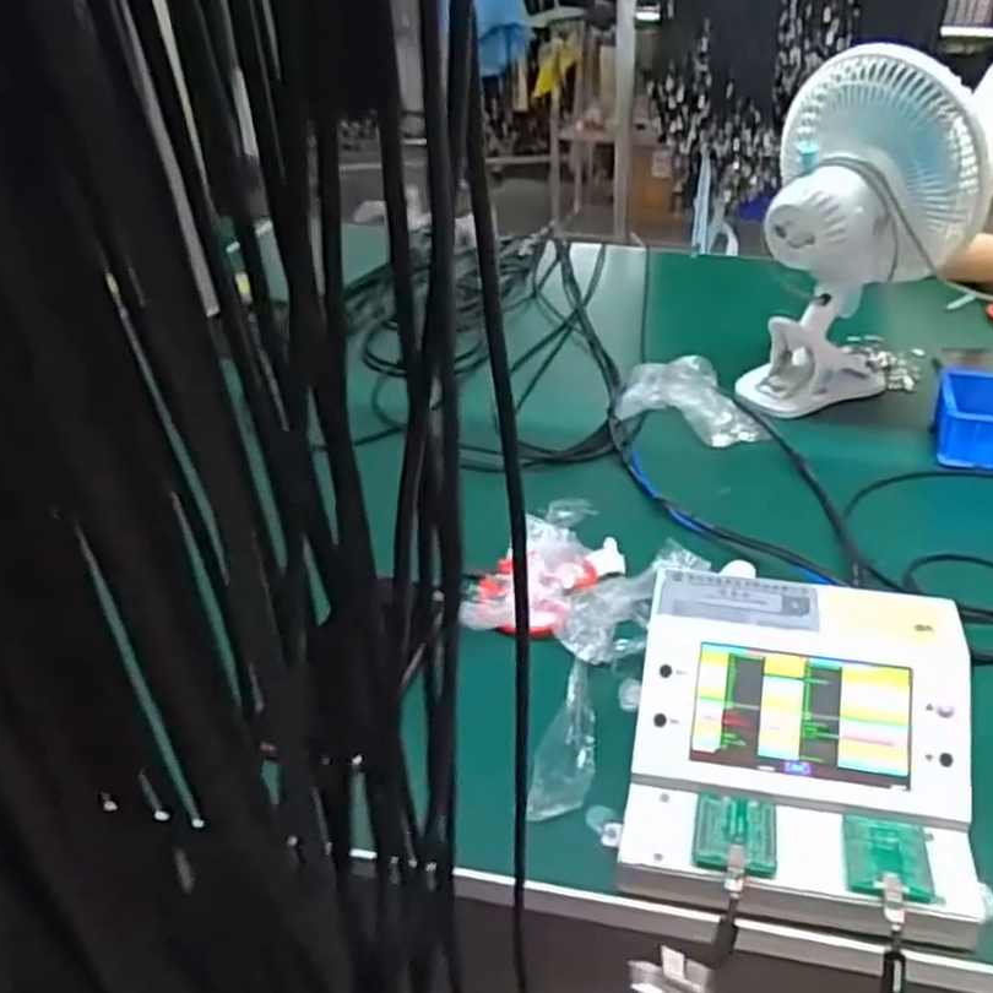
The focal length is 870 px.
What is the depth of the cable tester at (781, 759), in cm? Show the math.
Edges: (803, 584), (803, 925)
True span ≈ 17.9 cm
Span in the image = 925 - 584 = 341 px
Depth = focal length × true span / span in the image = 870 × 17.9 / 341 = 45.7 cm
